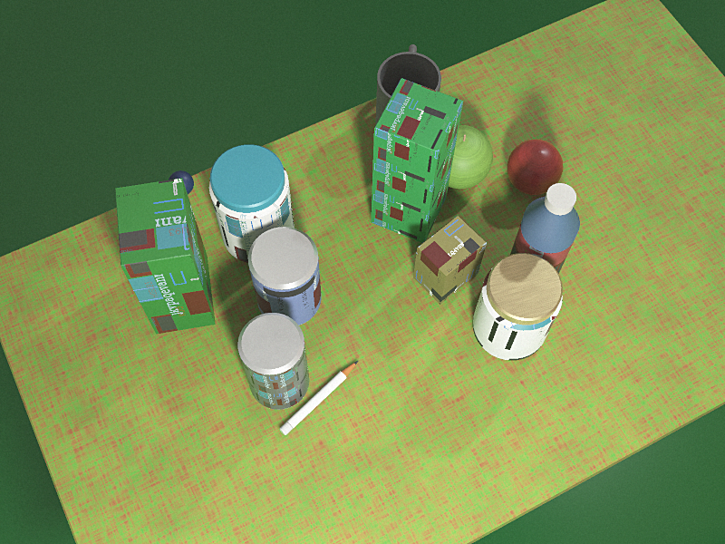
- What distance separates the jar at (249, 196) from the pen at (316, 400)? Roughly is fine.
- Around 23 cm.
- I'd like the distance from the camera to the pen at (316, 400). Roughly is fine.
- Around 100 cm.
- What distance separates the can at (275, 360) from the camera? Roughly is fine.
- Around 90 cm.
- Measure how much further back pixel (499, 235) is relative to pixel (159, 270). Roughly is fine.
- Around 19 cm.
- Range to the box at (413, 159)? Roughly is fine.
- Around 94 cm.
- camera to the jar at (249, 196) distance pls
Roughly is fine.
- Around 97 cm.
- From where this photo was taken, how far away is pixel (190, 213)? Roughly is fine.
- Around 96 cm.
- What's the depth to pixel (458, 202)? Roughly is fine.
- Around 112 cm.
